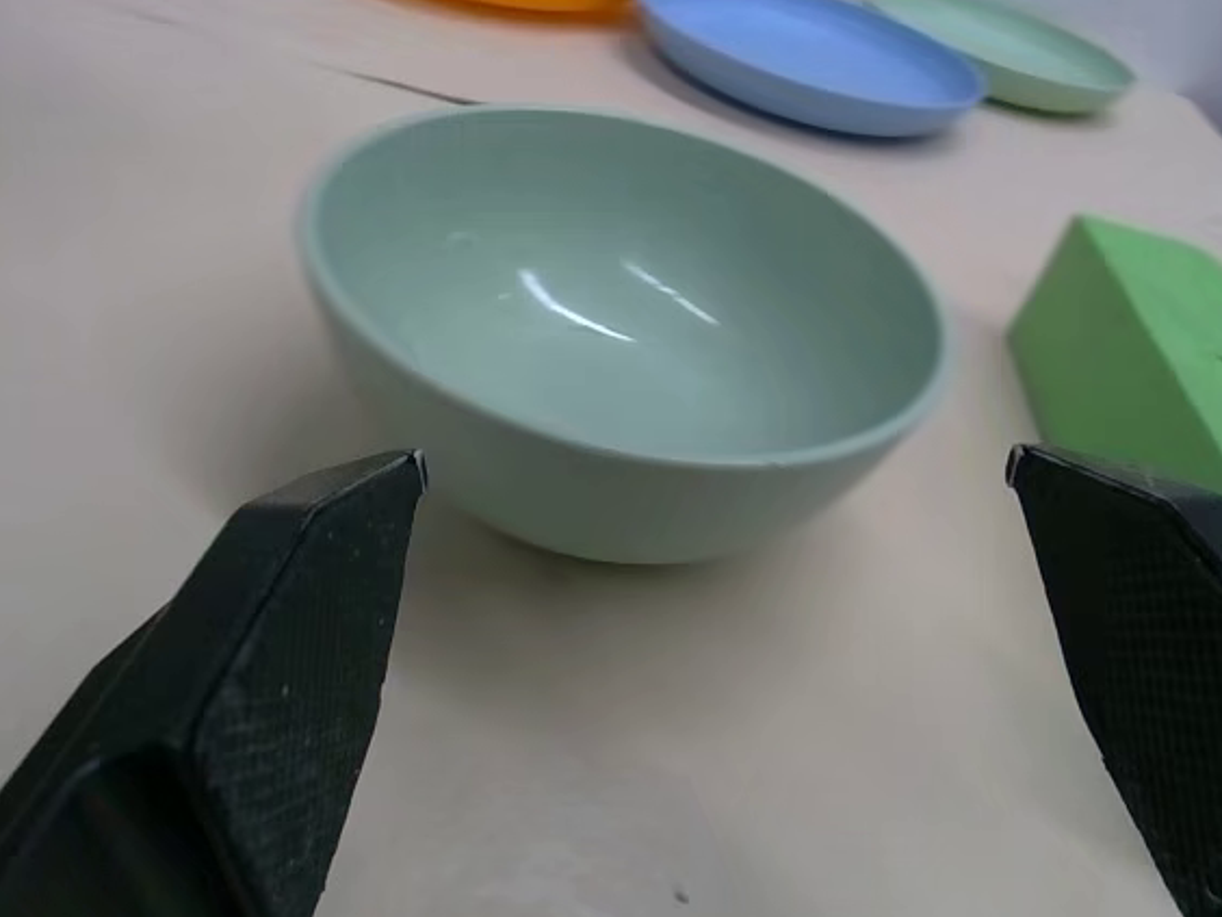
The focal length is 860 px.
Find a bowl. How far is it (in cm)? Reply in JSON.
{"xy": [625, 332], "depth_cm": 23.5}
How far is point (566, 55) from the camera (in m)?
0.406
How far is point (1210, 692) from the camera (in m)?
0.067
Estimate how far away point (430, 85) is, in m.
0.347
